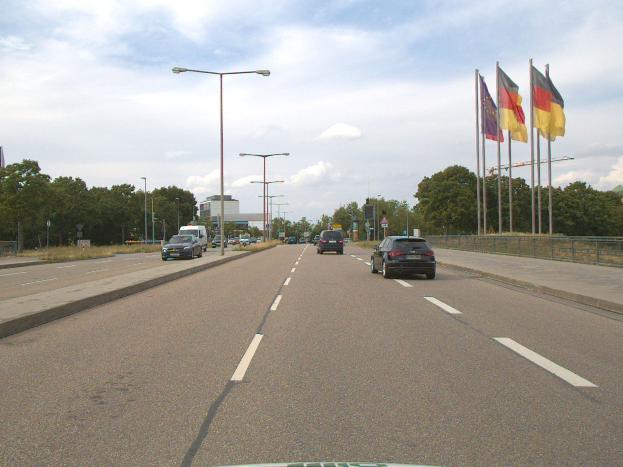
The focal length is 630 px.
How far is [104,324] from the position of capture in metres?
10.0

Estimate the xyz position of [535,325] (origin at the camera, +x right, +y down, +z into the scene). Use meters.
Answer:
(3.77, 1.47, 10.62)

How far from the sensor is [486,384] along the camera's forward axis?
6365 millimetres

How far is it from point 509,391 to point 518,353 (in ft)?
6.68

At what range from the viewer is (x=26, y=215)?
71.3 m

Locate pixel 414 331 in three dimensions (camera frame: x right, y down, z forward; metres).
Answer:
(1.61, 1.46, 9.82)

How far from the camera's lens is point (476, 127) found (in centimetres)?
7405

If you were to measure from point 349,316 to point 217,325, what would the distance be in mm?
2480

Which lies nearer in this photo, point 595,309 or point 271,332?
point 271,332

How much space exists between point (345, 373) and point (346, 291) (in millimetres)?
9799

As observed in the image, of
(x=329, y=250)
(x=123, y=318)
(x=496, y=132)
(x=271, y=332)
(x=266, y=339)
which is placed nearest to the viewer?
(x=266, y=339)

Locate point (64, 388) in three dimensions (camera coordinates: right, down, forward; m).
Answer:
(-2.32, 1.39, 5.88)

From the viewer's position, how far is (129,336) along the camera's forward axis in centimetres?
897

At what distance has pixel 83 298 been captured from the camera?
11865 mm

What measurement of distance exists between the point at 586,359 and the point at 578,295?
305 inches

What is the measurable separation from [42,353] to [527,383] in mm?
5552

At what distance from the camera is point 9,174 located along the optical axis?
7139 centimetres

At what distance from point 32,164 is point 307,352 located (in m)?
73.8

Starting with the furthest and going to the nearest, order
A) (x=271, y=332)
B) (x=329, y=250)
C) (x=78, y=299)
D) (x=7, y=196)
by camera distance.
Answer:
(x=7, y=196) → (x=329, y=250) → (x=78, y=299) → (x=271, y=332)

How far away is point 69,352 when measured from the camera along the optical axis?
7.63 meters

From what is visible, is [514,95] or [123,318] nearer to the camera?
[123,318]

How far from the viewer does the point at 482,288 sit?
17618 mm

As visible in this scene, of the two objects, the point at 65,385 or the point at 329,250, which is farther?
the point at 329,250
